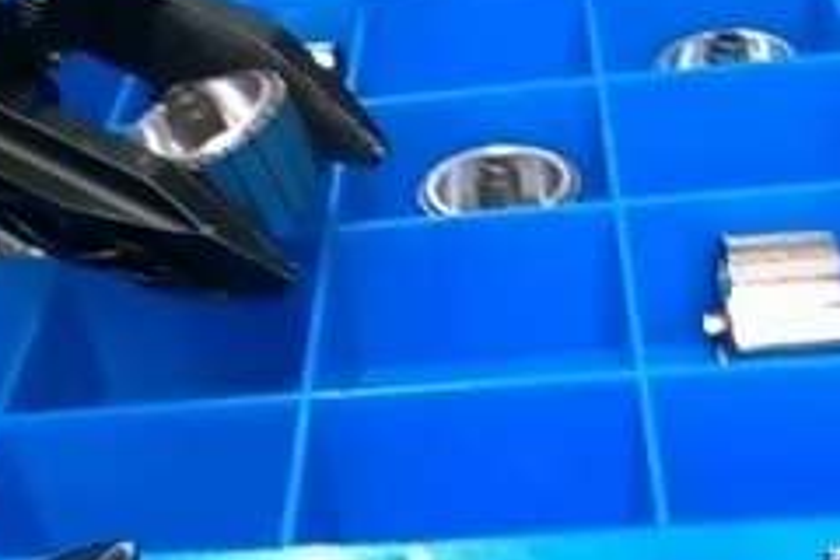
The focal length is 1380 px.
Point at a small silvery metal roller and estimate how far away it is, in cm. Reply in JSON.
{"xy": [236, 131], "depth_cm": 24.3}
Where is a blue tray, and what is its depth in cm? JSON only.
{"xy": [523, 428], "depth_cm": 22.4}
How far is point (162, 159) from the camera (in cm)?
23.7
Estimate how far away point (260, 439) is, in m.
0.23
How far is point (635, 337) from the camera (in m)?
0.23
